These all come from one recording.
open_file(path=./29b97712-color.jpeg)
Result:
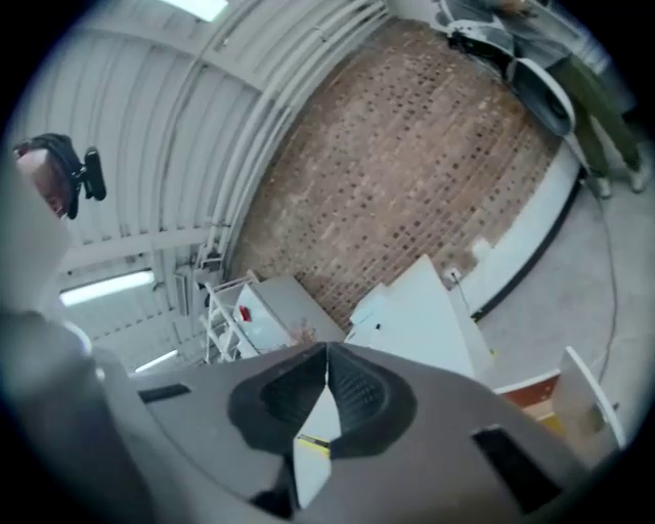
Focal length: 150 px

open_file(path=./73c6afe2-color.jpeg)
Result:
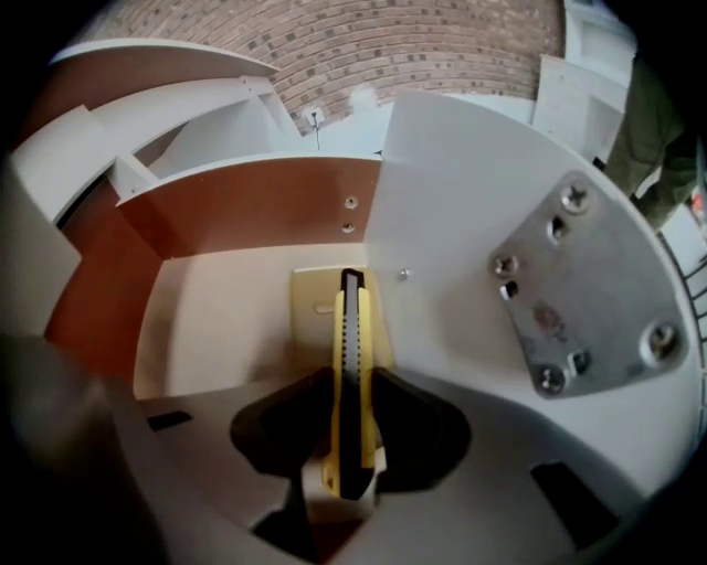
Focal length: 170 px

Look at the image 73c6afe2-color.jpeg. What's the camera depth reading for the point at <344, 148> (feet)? Approximately 2.9 feet
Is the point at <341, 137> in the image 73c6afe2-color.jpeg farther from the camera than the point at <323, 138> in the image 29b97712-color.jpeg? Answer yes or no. No
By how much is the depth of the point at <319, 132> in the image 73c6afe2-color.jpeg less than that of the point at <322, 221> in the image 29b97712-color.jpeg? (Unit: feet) 2.1 feet
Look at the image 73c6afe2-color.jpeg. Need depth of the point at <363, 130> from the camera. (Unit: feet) Approximately 2.7 feet
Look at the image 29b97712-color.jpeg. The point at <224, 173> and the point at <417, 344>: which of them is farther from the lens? The point at <224, 173>
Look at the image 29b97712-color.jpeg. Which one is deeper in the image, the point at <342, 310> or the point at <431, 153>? The point at <342, 310>
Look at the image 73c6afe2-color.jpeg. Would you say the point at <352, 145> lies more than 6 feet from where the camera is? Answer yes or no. No
